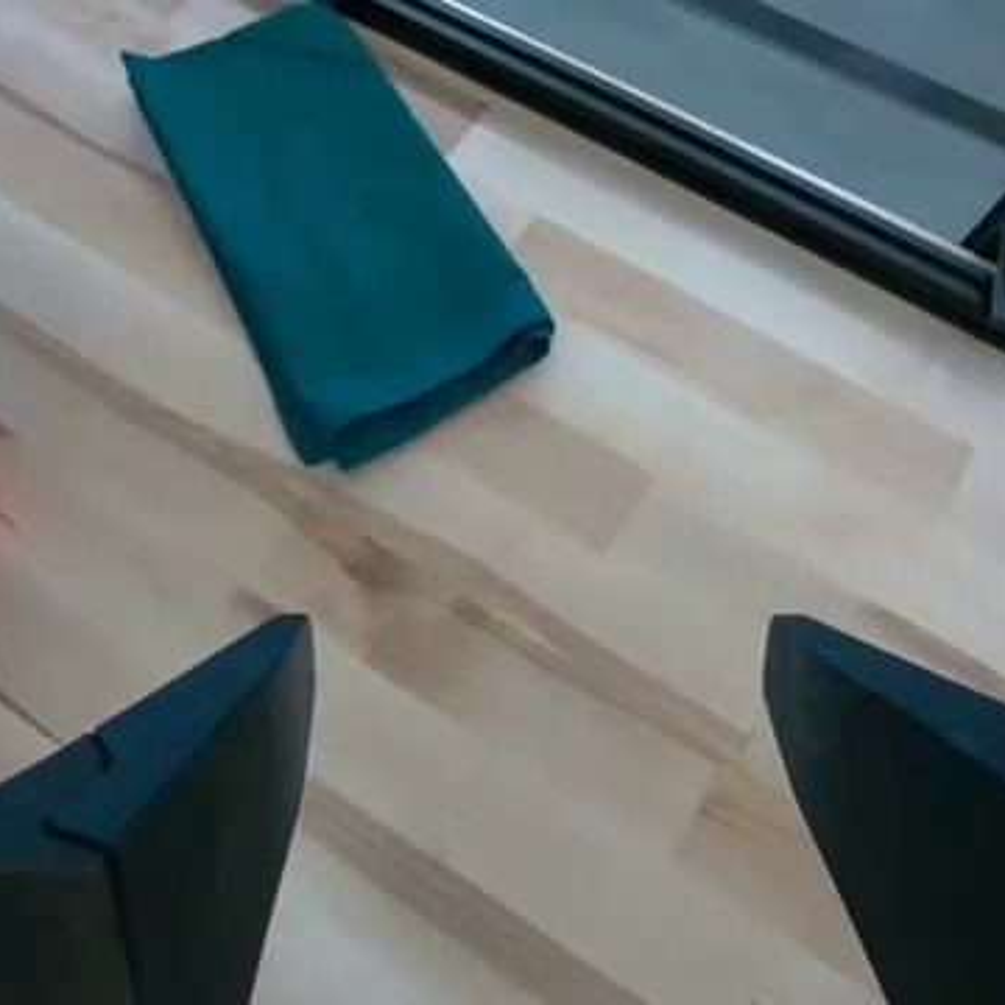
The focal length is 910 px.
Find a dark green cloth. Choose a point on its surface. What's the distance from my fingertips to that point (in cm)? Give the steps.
Where the fingertips would meet: pixel (569, 657), depth: about 10.9 cm
Dark green cloth: pixel (386, 302), depth: about 39.9 cm
Ahead = object depth - fingertip depth = 39.9 - 10.9 = 29.0 cm
Right of the fingertips: about -5.2 cm
Down from the fingertips: about -10.6 cm
Distance = sqrt(ahead^2 + right^2 + down^2) = sqrt(29.0^2 + (-5.2)^2 + (-10.6)^2) = 31.3 cm
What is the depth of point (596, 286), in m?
0.42
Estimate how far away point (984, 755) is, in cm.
7.1
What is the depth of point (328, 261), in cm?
40.7
